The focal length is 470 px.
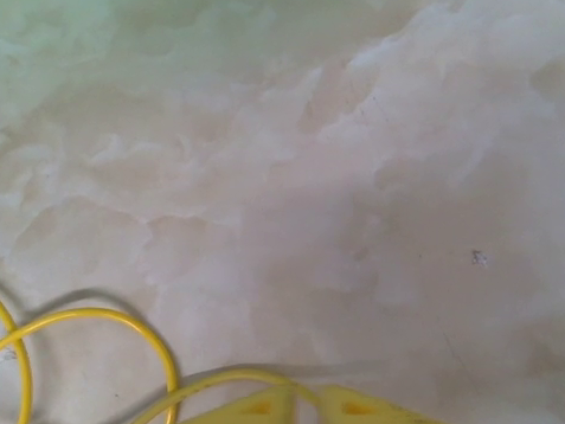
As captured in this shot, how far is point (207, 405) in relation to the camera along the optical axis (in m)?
0.137

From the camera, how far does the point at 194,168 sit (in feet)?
0.489

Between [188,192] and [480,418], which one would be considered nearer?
[480,418]

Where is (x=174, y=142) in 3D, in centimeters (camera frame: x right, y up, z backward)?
(-3.4, 2.2, -15.2)

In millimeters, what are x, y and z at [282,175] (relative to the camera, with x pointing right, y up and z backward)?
(0, 11, -144)

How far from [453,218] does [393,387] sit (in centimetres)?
5.2

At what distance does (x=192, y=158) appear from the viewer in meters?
0.150

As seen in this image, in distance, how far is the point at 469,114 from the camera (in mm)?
137

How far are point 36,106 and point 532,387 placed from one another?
17.8 cm

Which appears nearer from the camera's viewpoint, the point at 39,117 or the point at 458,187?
the point at 458,187

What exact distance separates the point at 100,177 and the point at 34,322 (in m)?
0.050

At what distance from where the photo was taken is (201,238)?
145mm

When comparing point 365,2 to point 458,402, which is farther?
point 365,2

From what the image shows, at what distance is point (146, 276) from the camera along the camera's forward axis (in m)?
0.147

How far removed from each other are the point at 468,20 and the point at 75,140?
13.1 cm

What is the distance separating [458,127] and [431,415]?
84 millimetres

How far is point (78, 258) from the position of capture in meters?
0.151

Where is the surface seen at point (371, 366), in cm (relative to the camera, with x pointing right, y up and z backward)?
(2.6, -4.4, -13.1)

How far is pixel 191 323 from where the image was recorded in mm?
142

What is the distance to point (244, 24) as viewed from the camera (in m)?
0.154
